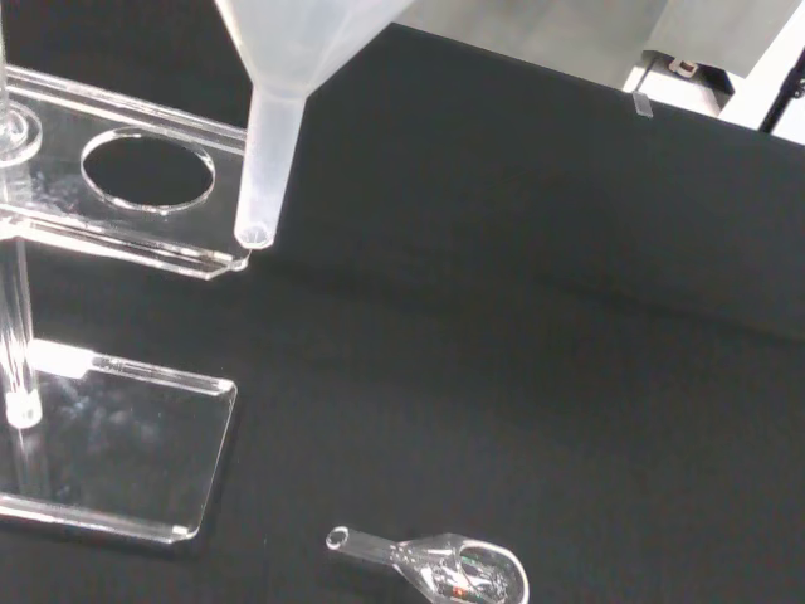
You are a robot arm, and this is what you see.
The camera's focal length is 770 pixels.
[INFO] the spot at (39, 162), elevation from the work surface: 7.3 inches
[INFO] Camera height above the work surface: 14.9 inches
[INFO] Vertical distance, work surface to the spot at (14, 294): 4.1 inches
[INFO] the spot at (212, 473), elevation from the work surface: 0.0 inches
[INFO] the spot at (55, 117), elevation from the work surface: 7.3 inches
